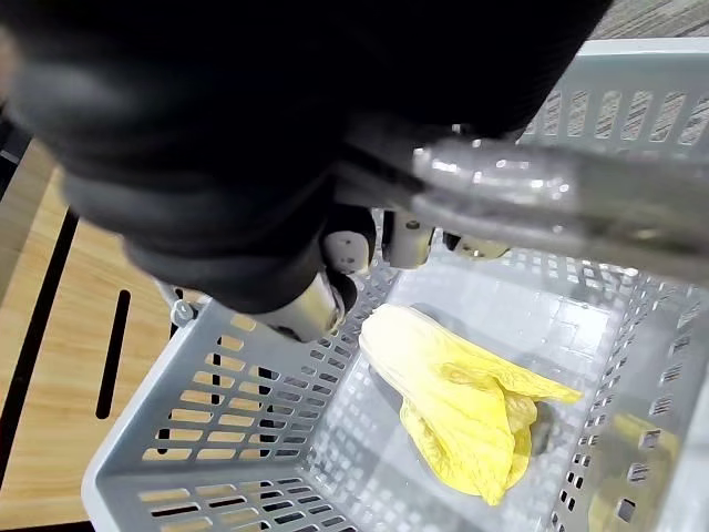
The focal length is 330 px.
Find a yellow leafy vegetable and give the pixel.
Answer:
(460, 399)

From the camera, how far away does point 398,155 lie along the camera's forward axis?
0.060 m

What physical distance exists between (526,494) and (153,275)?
30.1cm

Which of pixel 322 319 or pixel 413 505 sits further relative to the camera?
pixel 413 505

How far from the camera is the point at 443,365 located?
274mm

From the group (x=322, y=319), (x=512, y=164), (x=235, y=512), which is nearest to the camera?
(x=512, y=164)

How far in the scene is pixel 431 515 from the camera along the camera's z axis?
0.930ft

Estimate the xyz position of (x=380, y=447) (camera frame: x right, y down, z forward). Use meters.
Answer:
(0.033, 0.160, 0.315)

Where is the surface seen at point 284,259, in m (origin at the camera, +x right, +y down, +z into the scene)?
(-0.012, -0.004, 0.065)

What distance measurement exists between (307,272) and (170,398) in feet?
0.679

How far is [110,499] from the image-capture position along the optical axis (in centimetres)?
19.7

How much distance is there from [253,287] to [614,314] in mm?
315

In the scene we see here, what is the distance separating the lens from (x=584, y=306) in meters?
0.283

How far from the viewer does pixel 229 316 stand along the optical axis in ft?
0.776

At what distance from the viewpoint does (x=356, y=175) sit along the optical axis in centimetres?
6.7

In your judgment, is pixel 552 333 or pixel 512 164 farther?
pixel 552 333

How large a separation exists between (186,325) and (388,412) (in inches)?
7.92

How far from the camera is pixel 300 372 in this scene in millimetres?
306
